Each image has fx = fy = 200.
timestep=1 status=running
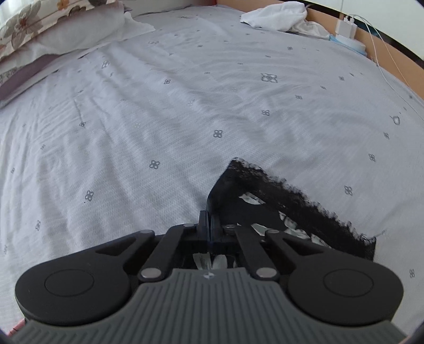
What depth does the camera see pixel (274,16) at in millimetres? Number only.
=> 500
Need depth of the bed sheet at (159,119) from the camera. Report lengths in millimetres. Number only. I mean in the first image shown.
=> 255
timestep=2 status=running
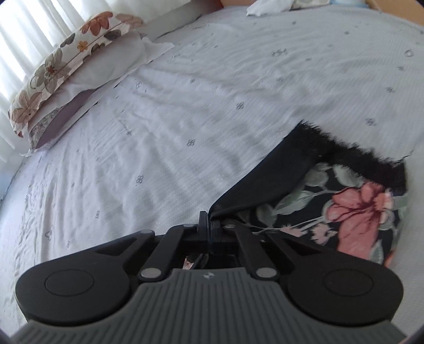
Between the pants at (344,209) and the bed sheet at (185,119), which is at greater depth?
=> bed sheet
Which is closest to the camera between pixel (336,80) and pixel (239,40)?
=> pixel (336,80)
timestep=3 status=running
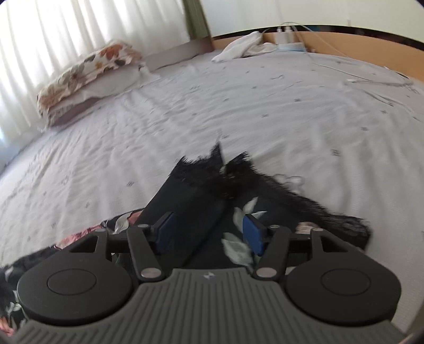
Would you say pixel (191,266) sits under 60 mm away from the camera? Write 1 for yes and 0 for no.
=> 0
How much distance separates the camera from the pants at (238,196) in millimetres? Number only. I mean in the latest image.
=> 194
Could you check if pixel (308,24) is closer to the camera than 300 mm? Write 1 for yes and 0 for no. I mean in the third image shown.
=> 0
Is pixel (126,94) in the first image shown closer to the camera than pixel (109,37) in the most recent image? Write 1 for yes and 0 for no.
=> 1
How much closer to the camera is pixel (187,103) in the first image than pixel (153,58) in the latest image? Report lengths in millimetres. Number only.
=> 1091
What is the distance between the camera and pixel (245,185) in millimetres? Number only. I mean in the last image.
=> 199
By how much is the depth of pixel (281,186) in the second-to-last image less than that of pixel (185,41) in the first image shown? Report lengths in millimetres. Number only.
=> 309
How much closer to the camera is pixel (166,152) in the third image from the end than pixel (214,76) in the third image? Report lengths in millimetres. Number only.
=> 425
